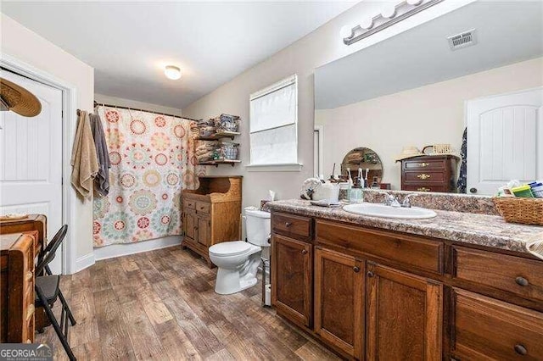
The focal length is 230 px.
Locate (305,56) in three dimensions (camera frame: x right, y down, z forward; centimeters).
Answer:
(32, -116, 219)

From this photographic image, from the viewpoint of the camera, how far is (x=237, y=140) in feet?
10.2

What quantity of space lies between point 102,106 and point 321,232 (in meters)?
3.14

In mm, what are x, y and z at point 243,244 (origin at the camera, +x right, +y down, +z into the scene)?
(-283, 638, 2340)

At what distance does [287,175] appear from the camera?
7.84ft

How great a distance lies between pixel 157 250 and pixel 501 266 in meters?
3.64

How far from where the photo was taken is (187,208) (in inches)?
131

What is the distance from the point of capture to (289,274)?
65.1 inches

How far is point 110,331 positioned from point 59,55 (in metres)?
2.72

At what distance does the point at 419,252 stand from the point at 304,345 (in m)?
1.00

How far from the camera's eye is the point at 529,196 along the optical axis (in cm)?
104

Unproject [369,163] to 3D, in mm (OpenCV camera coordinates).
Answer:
(729, -123, 1747)

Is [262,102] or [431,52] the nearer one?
[431,52]

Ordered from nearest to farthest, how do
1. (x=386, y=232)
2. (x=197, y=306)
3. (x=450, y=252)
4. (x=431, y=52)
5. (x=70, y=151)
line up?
(x=450, y=252)
(x=386, y=232)
(x=431, y=52)
(x=197, y=306)
(x=70, y=151)

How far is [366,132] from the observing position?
174 cm

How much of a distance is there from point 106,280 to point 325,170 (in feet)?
8.06

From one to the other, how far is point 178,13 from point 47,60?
4.99 feet

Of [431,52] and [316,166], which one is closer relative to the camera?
[431,52]

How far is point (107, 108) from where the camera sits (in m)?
3.00

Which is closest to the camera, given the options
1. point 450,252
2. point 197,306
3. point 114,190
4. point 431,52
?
point 450,252

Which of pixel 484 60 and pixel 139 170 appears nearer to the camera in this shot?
pixel 484 60

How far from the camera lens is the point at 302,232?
60.9 inches

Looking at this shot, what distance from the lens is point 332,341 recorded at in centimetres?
136
